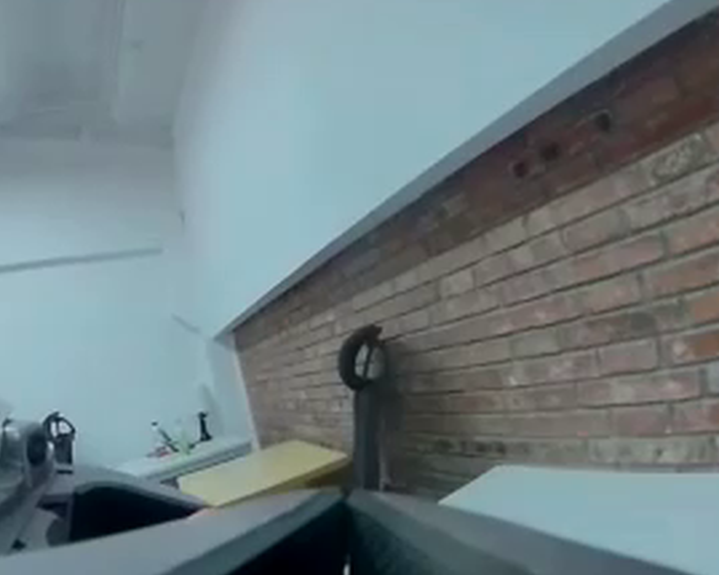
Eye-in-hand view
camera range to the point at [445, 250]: 96 centimetres
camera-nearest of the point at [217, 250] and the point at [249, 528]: the point at [249, 528]
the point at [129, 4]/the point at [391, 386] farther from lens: the point at [129, 4]
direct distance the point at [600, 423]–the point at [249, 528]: 78 centimetres
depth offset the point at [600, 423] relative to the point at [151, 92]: -177 centimetres
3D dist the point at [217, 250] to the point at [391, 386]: 128 centimetres
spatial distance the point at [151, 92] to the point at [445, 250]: 252 centimetres
